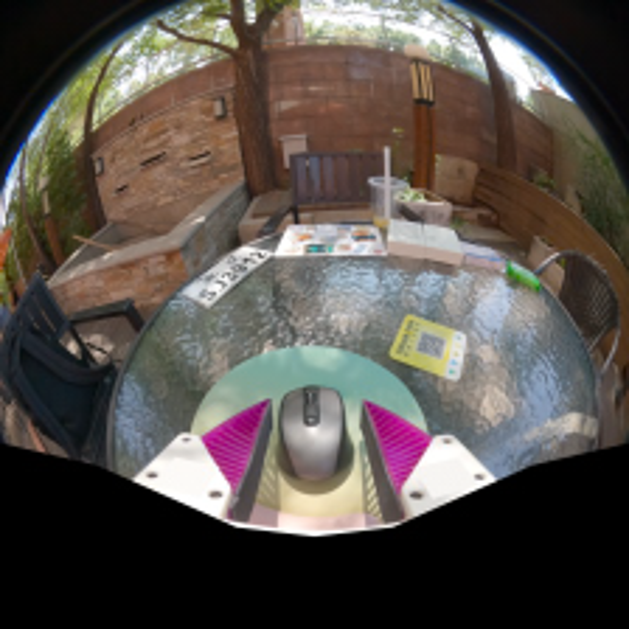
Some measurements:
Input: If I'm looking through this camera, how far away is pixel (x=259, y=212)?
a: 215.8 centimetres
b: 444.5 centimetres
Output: a
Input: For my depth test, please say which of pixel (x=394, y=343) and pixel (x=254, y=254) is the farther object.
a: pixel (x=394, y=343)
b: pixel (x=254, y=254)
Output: b
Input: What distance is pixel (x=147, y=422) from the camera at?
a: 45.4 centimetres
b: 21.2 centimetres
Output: b
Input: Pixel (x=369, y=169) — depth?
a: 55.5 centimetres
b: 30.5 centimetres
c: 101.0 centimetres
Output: c
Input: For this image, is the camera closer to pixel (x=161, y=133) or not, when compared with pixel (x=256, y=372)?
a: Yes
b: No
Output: b
